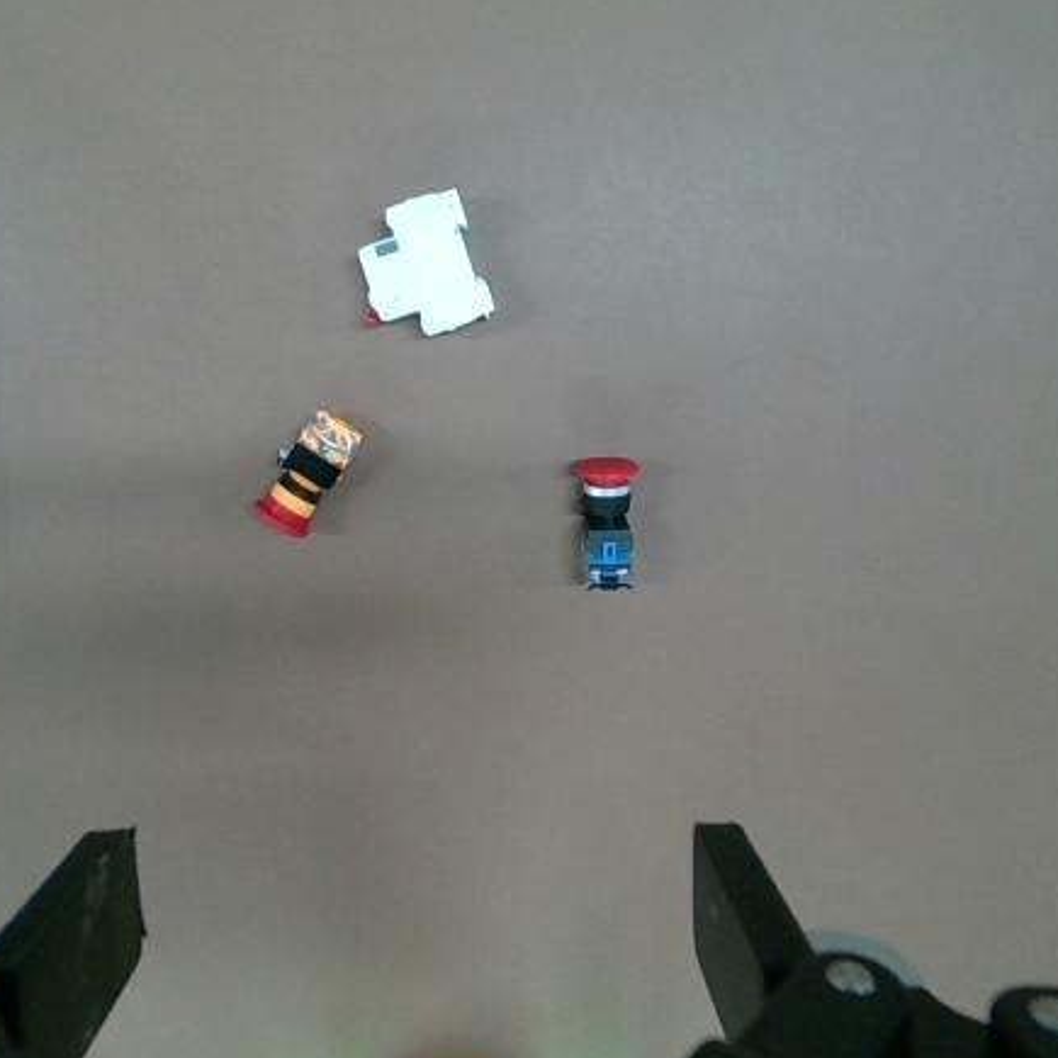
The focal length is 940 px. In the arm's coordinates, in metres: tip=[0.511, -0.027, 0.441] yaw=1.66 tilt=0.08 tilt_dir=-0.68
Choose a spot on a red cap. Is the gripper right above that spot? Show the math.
Red cap: at (599, 470)
Spot straight below the gripper: (491, 472)
Error right in the picture ≈ 0.066 m
Error up in the picture ≈ 0.005 m
Picture right, in the arm's axes = (cos(yaw), sin(yaw)) = (cos(1.66), sin(1.66)) = (-0.089, 0.996)
Picture up, in the arm's axes = (-sin(yaw), cos(yaw)) = (-0.996, -0.089)
Move = error right × picture right + error up × picture up = 0.066 × (-0.089, 0.996) + 0.005 × (-0.996, -0.089) = (-0.011, 0.065) m
Target = tip + move = (0.511, -0.027) + (-0.011, 0.065) = (0.500, 0.038) m
Distance to move = √((-0.011)² + 0.065²) = 0.066 m
Lined up (within 0.02 m)? 0.066 ≥ 0.02, so no
